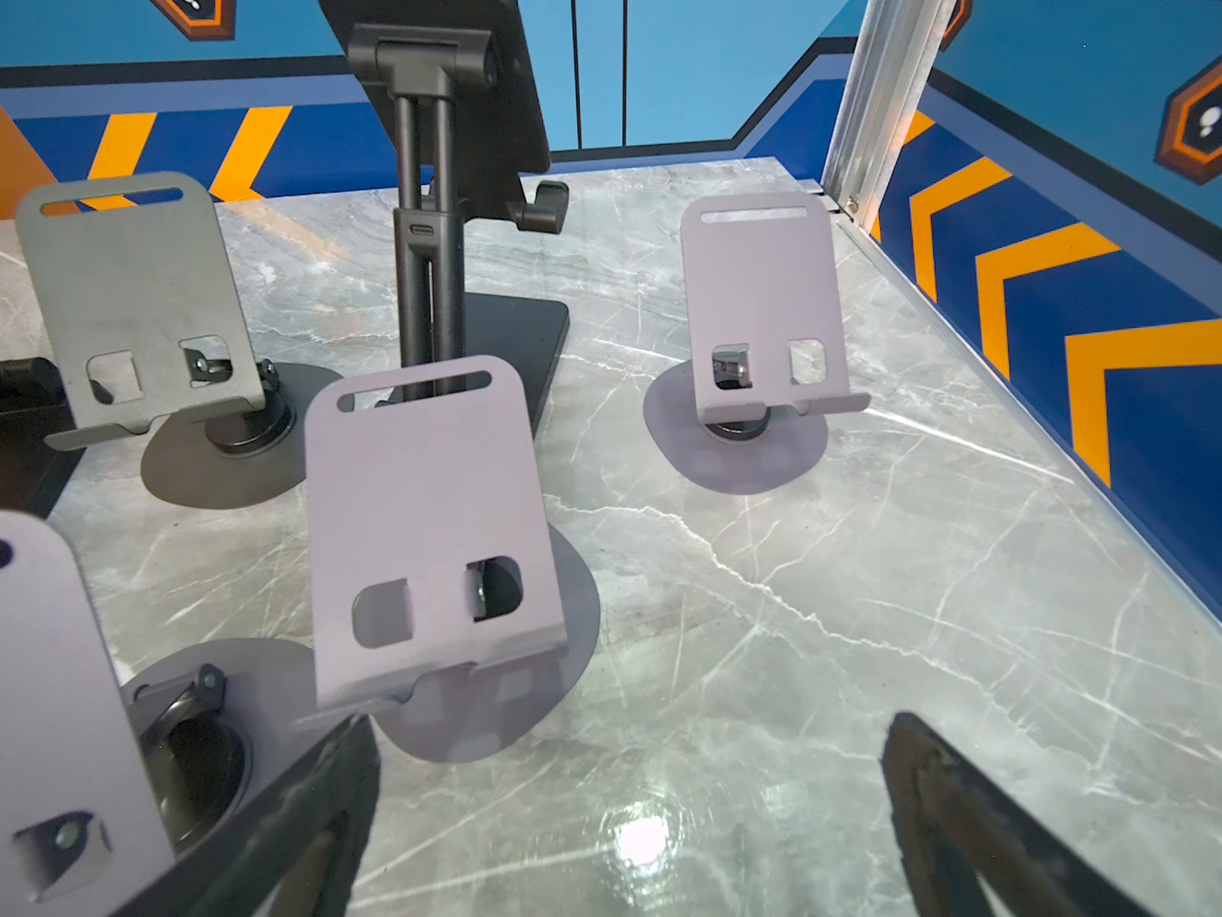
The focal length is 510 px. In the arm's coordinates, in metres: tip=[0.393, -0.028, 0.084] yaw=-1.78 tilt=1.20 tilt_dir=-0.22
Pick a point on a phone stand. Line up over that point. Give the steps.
Phone stand: pixel (735, 409)
Where the gripper would land: (629, 815)
Error right in the picture: about 0.038 m
Error up in the picture: about 0.112 m
Picture right, in the arm's axes = (cos(yaw), sin(yaw)) = (cos(-1.78), sin(-1.78)) = (-0.208, -0.978)
Picture up, in the arm's axes = (-sin(yaw), cos(yaw)) = (0.978, -0.208)
Move = error right * picture right + error up * picture up = 0.038 * (-0.208, -0.978) + 0.112 * (0.978, -0.208) = (0.102, -0.060) m
Goal = tip + move = (0.393, -0.028) + (0.102, -0.060) = (0.495, -0.088) m
Distance to move = sqrt(0.102^2 + (-0.060)^2) = 0.118 m
Lined up before moving (within 0.02 m)? 0.118 >= 0.02, so no
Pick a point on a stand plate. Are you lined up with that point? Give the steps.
Stand plate: pixel (191, 475)
Where the gripper would land: (629, 815)
Error right in the picture: about -0.189 m
Error up in the picture: about 0.111 m
Picture right, in the arm's axes = (cos(yaw), sin(yaw)) = (cos(-1.78), sin(-1.78)) = (-0.208, -0.978)
Picture up, in the arm's axes = (-sin(yaw), cos(yaw)) = (0.978, -0.208)
Move = error right * picture right + error up * picture up = -0.189 * (-0.208, -0.978) + 0.111 * (0.978, -0.208) = (0.148, 0.162) m
Goal = tip + move = (0.393, -0.028) + (0.148, 0.162) = (0.541, 0.134) m
Distance to move = sqrt(0.148^2 + 0.162^2) = 0.219 m
Lined up (within 0.02 m)? 0.219 >= 0.02, so no
